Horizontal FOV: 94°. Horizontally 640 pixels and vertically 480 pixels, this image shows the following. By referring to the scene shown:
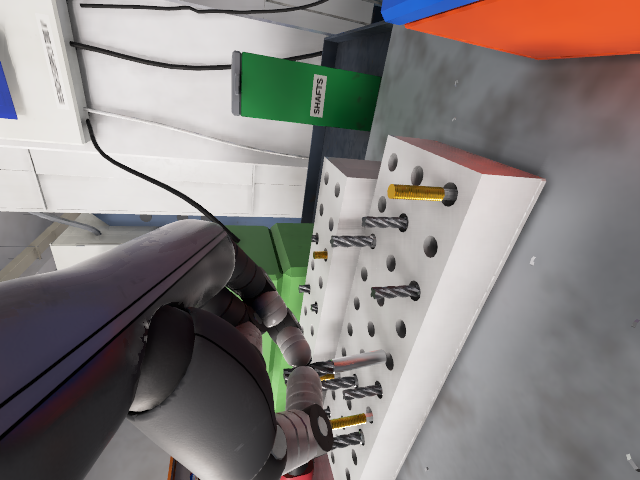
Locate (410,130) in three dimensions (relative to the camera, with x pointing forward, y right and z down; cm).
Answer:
(28.1, 8.5, -10.2)

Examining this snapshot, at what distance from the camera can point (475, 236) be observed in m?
0.167

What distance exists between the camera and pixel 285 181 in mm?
1843

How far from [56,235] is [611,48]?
231.70 inches

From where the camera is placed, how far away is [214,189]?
1.753m

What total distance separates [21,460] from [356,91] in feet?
1.831

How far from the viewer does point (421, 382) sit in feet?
0.747

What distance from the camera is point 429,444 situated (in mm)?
256

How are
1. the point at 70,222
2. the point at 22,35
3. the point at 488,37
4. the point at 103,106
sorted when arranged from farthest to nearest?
the point at 70,222 > the point at 103,106 > the point at 22,35 > the point at 488,37

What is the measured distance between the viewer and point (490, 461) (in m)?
0.197

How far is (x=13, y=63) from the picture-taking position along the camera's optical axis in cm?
70.6

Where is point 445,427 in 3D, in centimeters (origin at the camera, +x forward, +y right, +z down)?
(23.7, 9.9, 14.8)

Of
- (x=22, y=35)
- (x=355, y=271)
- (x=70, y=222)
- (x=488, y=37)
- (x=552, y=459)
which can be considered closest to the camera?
(x=488, y=37)

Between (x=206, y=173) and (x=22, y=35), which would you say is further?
(x=206, y=173)

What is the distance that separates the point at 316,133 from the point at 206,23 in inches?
16.68

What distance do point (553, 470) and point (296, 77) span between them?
524mm

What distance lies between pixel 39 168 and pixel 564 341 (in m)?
2.028

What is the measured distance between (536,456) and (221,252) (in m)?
0.205

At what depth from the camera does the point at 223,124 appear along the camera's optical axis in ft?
3.114

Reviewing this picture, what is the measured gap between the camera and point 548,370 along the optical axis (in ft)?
0.530

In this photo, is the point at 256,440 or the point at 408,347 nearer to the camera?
the point at 256,440

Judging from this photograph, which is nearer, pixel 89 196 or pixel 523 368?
pixel 523 368

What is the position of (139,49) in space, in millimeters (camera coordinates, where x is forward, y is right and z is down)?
(807, -485, -511)
